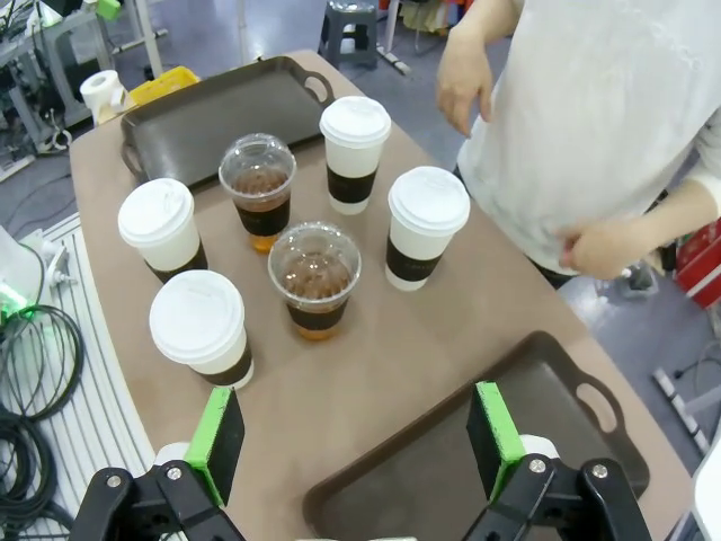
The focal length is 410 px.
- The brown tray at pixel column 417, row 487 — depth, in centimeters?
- Somewhere near 42.9 cm.
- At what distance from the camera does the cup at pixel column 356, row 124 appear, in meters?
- 0.478 m or so.
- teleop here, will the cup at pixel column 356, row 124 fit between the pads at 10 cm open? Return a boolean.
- True
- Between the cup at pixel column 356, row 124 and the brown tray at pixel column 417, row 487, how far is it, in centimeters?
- I get 44.0 cm.
